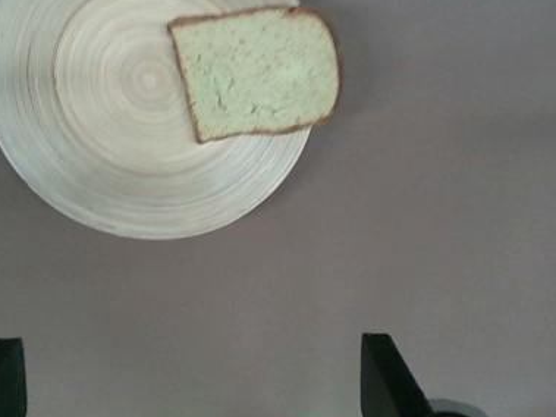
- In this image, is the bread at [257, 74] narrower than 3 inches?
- no
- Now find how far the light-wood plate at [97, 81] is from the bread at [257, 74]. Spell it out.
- six inches
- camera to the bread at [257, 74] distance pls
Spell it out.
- nineteen inches
